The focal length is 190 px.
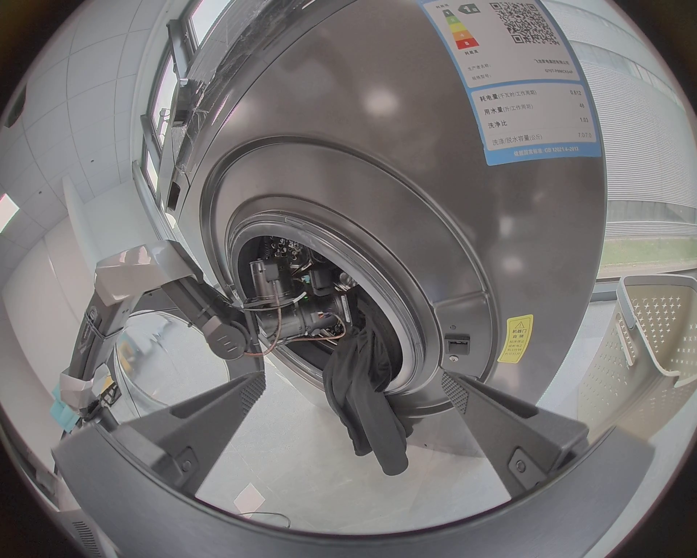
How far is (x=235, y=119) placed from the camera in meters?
0.11

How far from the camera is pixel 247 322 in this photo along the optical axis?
227mm

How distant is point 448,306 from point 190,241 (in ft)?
1.49

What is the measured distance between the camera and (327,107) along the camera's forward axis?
84 millimetres

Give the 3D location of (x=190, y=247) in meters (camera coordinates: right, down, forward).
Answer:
(-0.342, -0.068, 0.333)

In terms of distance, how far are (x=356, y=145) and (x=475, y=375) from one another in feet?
0.70

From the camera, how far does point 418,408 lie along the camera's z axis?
0.25 m

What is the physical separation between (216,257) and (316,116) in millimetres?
299

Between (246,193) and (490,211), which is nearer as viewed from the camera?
(490,211)

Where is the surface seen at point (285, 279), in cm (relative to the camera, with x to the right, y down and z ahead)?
(-8.1, 0.0, 23.6)

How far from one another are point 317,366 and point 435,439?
296 mm

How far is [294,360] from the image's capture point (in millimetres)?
392

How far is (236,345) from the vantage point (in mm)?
216

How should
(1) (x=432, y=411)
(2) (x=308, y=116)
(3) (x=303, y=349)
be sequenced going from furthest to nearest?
(3) (x=303, y=349) → (1) (x=432, y=411) → (2) (x=308, y=116)

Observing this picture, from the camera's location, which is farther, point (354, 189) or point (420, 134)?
point (354, 189)

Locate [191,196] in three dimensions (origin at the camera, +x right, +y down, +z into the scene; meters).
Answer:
(-0.227, -0.119, 0.211)

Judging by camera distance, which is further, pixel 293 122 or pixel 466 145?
pixel 293 122

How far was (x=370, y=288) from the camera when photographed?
0.504 feet

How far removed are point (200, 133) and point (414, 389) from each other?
1.267ft

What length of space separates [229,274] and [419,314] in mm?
315

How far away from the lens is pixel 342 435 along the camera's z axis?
483 millimetres

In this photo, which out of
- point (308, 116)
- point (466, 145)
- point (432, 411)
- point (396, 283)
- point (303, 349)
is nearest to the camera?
point (466, 145)

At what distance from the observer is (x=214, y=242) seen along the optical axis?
0.26m
